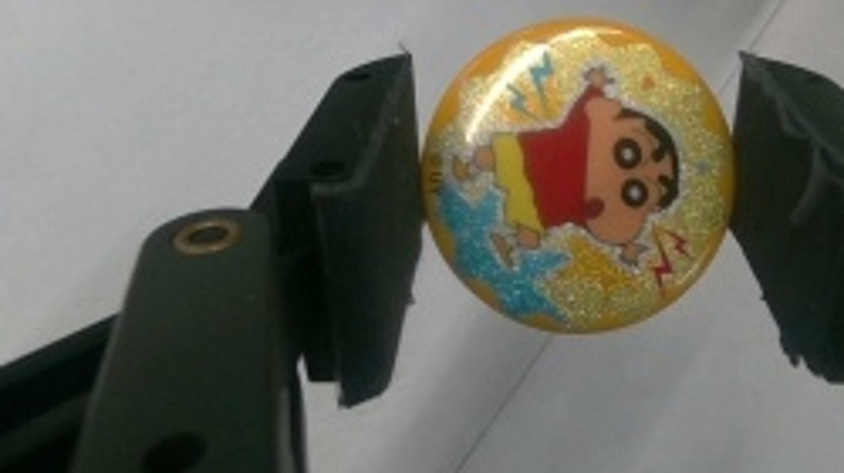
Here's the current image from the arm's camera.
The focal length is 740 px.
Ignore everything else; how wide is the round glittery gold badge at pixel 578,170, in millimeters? ~40 mm
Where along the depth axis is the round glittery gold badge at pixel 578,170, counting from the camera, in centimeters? ~9.2 cm
